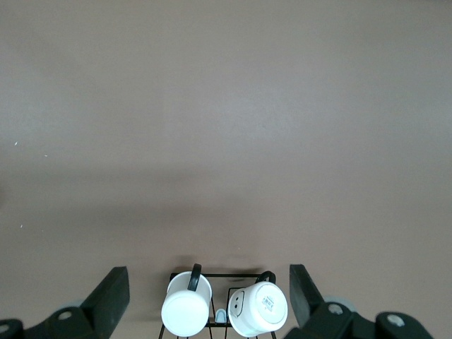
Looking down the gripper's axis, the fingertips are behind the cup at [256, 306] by 28.8 centimeters.
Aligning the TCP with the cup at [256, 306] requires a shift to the right.
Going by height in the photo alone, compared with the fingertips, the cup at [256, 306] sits lower.
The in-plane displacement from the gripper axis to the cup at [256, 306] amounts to 6.4 centimeters to the right and 21.3 centimeters down.
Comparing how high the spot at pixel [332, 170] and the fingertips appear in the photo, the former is higher.
